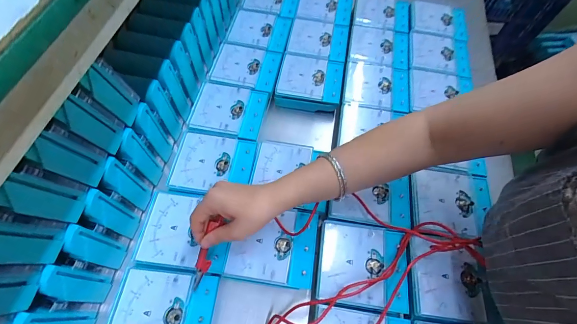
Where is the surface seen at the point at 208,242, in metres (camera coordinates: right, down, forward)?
(-0.091, 0.092, 0.327)

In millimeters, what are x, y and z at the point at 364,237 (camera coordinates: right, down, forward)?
(100, 100, 376)

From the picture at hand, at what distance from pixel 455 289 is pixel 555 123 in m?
0.216

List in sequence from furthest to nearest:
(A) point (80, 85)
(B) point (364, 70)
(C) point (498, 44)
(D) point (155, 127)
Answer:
(C) point (498, 44)
(B) point (364, 70)
(D) point (155, 127)
(A) point (80, 85)

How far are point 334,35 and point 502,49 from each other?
103.9 cm

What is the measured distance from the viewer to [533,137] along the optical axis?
0.853 ft

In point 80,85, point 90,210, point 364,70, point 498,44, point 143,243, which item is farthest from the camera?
point 498,44

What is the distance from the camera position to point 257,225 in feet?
1.028

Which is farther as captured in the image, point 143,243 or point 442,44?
point 442,44

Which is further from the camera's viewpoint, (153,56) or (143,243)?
(153,56)

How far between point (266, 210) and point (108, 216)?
0.197 m

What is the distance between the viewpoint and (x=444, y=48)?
1.797ft

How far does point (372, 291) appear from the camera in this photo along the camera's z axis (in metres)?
0.340

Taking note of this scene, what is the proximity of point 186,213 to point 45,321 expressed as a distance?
0.172 metres

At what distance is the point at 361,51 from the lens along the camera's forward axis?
0.534 metres

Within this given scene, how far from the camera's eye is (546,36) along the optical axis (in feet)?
3.948

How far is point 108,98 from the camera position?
1.037ft

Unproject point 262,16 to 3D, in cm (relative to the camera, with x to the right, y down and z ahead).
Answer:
(-5.2, -29.6, 57.8)

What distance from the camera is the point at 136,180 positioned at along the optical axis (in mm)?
393

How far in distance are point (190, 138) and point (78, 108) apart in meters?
0.171

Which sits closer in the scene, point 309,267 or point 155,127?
point 309,267

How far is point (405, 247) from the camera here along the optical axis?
0.368 metres

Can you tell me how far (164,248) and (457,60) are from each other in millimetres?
582
